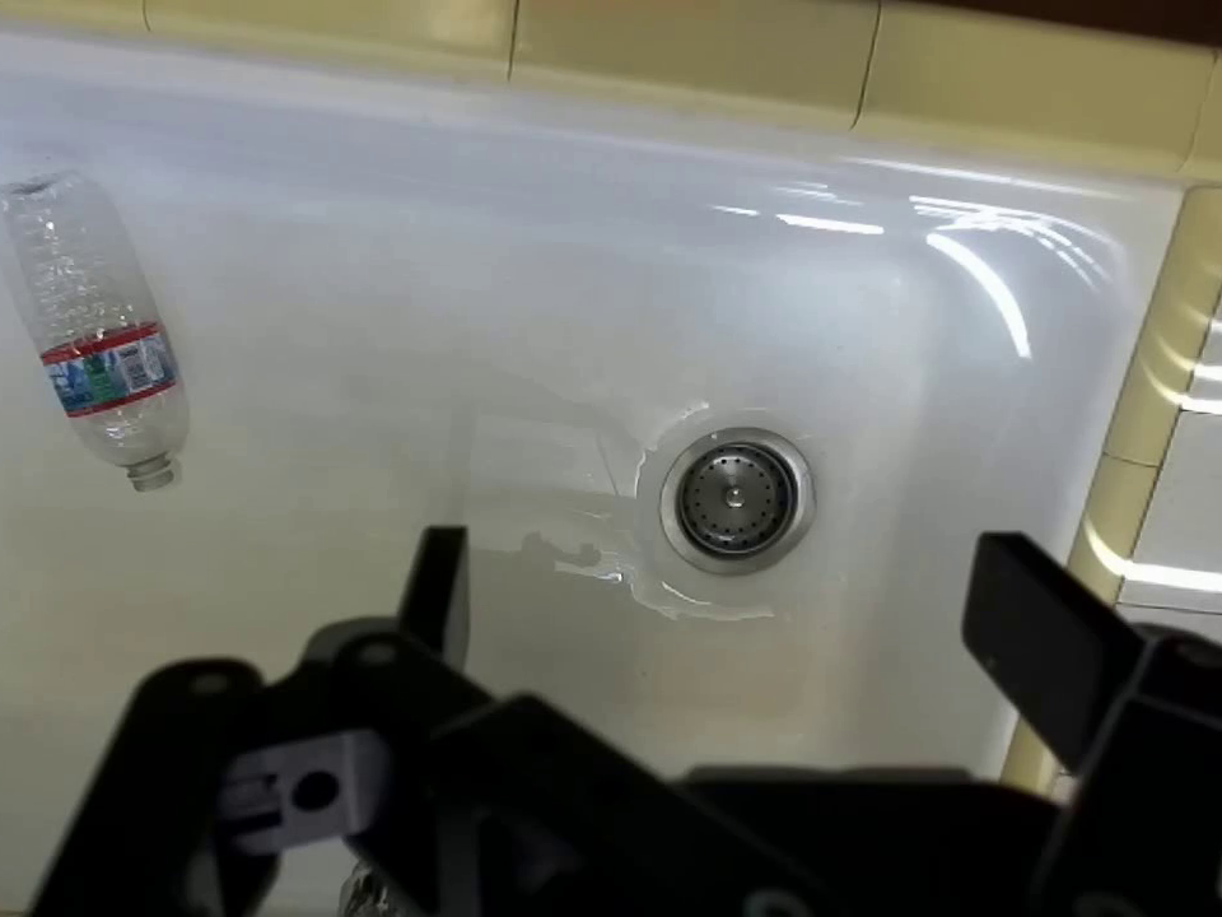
estimated width of the round steel drain near 738,498: 10.9 centimeters
